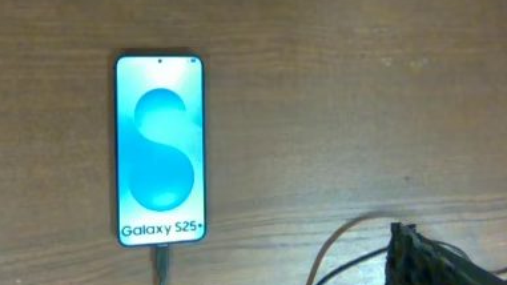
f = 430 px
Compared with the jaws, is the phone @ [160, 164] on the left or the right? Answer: left
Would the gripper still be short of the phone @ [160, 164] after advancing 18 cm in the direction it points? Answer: yes
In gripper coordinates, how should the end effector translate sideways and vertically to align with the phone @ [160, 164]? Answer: left by 2.4 cm and down by 13.8 cm
